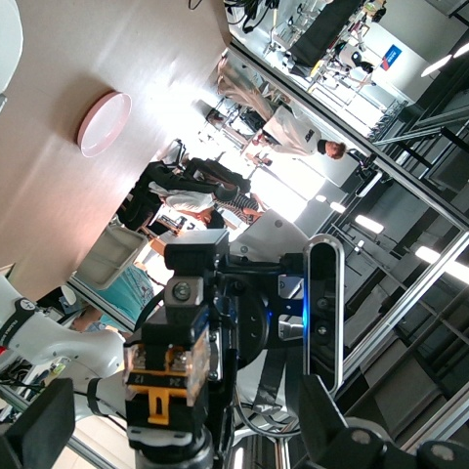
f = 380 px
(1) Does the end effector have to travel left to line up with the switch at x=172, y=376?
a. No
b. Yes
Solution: b
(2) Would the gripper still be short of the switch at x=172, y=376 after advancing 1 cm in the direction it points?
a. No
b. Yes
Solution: b
